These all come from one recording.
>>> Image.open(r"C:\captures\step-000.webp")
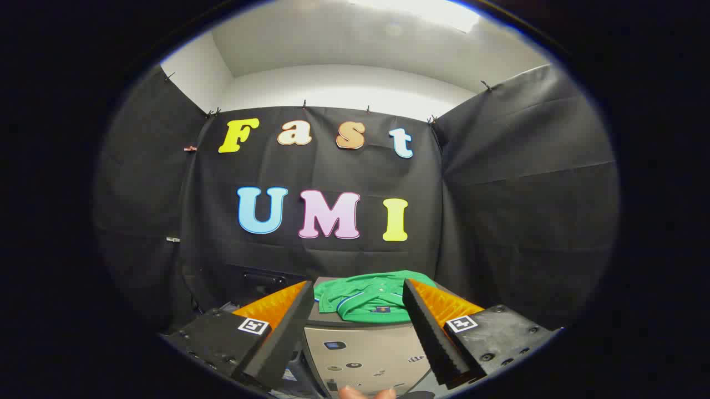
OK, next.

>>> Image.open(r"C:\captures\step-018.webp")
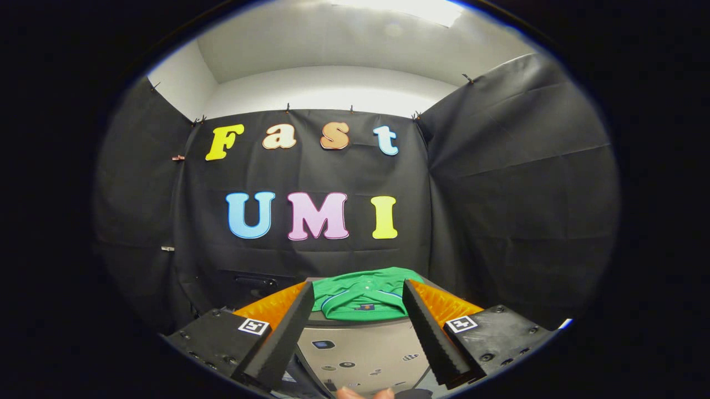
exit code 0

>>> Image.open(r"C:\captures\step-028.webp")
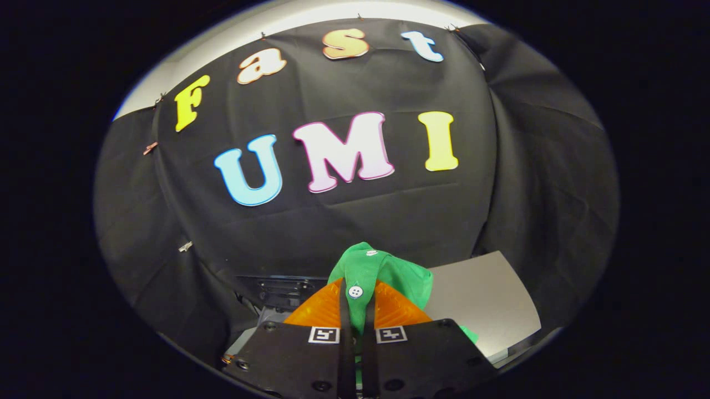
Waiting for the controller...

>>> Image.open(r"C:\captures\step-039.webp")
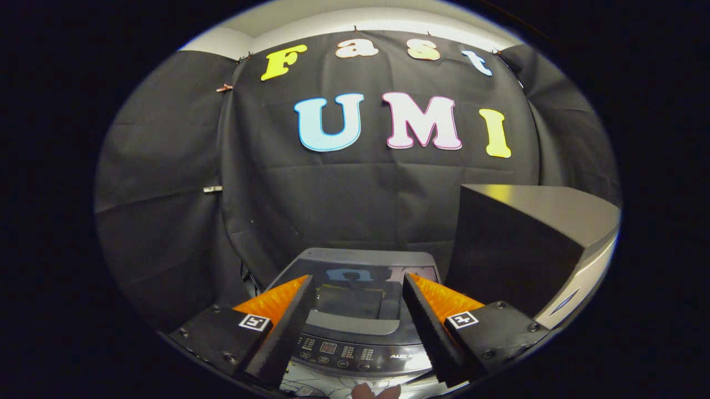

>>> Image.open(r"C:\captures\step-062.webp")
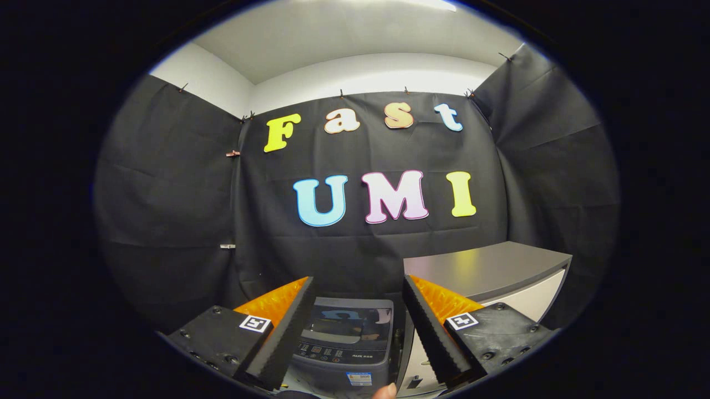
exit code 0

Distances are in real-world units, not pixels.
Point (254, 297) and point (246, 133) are 137 centimetres apart.
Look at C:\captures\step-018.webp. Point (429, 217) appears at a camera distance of 113 centimetres.
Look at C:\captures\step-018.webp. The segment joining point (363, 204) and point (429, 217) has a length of 45 centimetres.
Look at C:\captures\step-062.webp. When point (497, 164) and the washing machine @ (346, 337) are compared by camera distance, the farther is point (497, 164).
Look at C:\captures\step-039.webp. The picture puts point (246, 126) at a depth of 70 centimetres.
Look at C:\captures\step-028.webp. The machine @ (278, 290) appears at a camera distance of 48 centimetres.
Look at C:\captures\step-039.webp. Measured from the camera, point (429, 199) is 74 centimetres away.
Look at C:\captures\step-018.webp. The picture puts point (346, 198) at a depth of 108 centimetres.
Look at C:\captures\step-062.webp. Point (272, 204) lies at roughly 101 centimetres from the camera.
